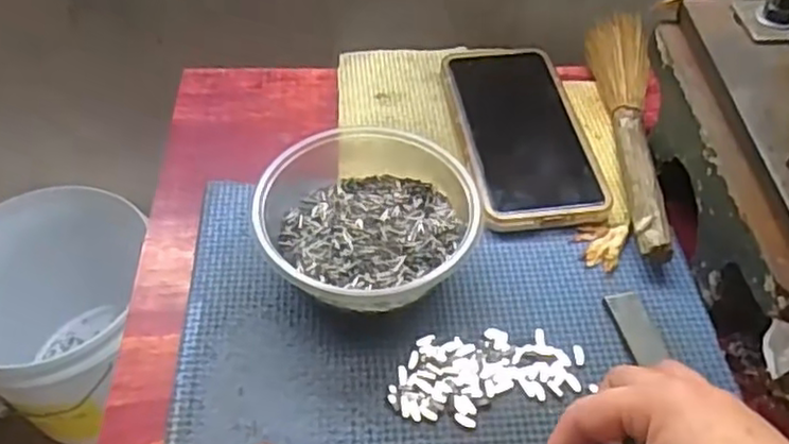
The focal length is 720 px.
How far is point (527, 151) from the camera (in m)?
0.453
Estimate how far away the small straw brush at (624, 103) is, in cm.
46.1
